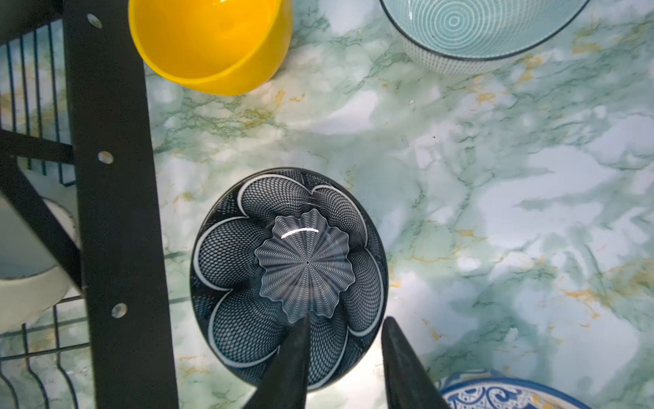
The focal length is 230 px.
Prompt: Along the viewing direction, how far away is point (x=598, y=266)?
Response: approximately 15.0 cm

Prompt: Is the camera closer to point (x=372, y=382) than to point (x=255, y=379)? True or false?
Response: false

Prompt: Distance of point (x=172, y=311) from the lens?
Response: approximately 19.4 cm

Prompt: For this image, determine the depth of point (x=597, y=150).
Response: approximately 15.4 cm

Prompt: Is point (x=383, y=197) out past 40 cm from the camera? True or false?
Response: false

Prompt: Where along the depth axis is point (x=191, y=150), counting from the camera?
Response: approximately 20.4 cm

